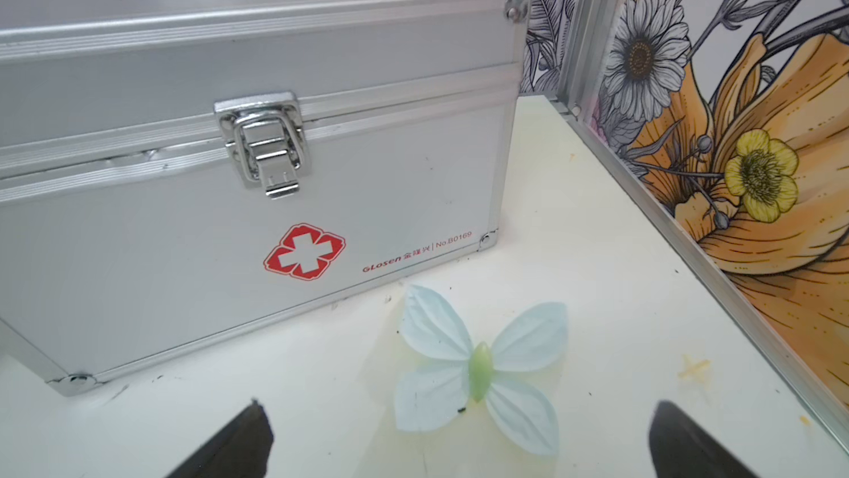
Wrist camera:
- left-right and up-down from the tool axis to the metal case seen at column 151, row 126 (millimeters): left: 115, then up: 47
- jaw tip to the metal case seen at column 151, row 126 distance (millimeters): 146
